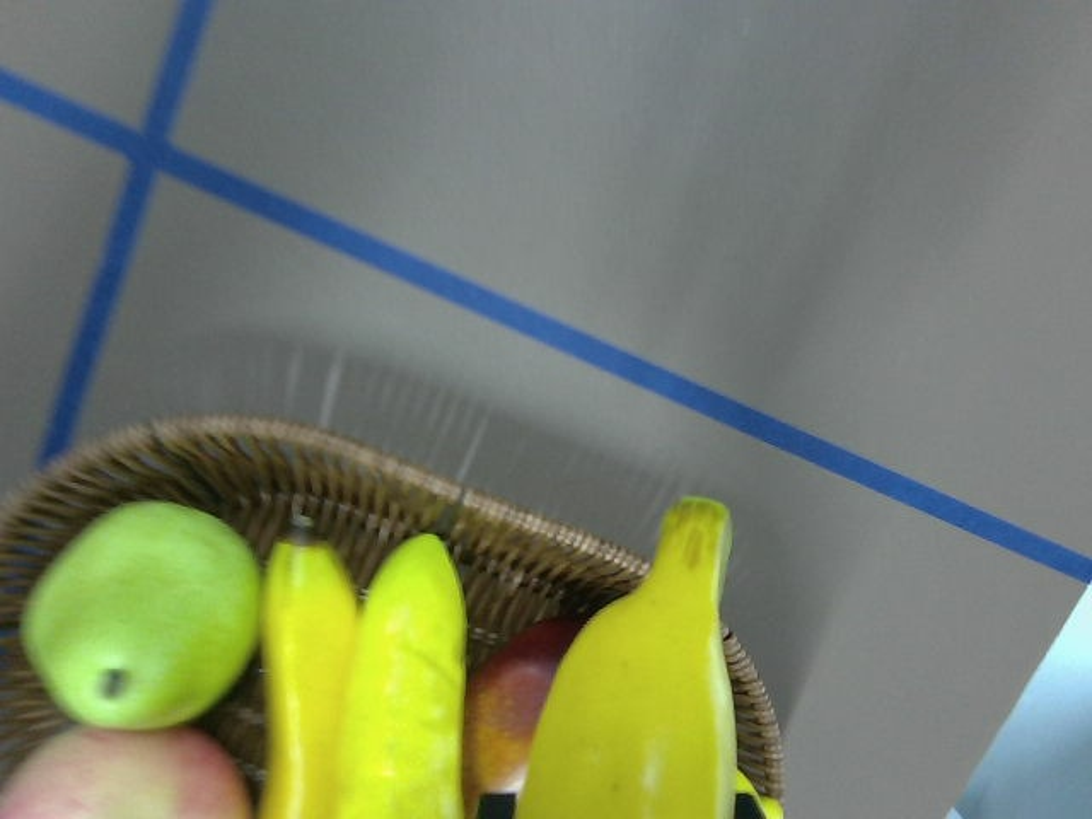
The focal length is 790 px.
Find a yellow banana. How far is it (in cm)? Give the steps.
Position in the image: (309, 598)
Edge pixels: (265, 666), (346, 670)
Size in pixels = √((346 − 265)² + (670 − 666)²) = 81 px
Actual size ≈ 3.0 cm
Depth = focal length × actual size ÷ size in pixels = 790 × 3.0 ÷ 81 = 29.3 cm
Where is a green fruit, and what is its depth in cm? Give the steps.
Position in the image: (142, 613)
Edge pixels: (140, 502), (140, 727)
Size in pixels = 727 − 502 = 225 px
Actual size ≈ 7.8 cm
Depth = focal length × actual size ÷ size in pixels = 790 × 7.8 ÷ 225 = 27.4 cm
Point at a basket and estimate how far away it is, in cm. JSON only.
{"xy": [529, 567], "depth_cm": 32.2}
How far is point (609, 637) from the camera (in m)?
0.15
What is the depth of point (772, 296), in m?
0.35
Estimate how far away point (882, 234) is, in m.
0.34
